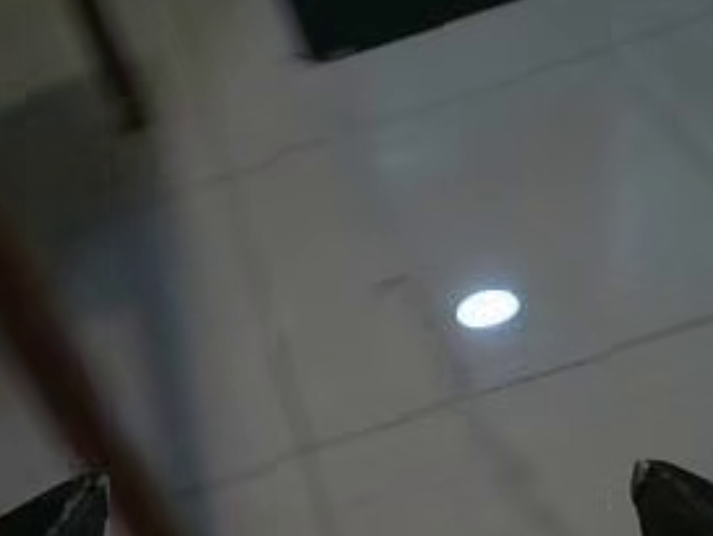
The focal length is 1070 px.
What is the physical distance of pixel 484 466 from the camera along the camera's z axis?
3.251 feet

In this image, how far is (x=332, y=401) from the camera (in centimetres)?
109.4

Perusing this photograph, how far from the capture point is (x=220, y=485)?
1.044 meters

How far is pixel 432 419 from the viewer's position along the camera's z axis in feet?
3.430

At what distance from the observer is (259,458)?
3.468 feet

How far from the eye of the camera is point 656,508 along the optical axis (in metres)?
0.106

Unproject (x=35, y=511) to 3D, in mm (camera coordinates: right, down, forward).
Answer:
(-30, 23, 98)

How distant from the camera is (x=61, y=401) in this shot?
0.708 m

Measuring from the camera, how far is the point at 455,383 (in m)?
1.074

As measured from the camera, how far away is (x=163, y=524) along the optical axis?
2.705ft
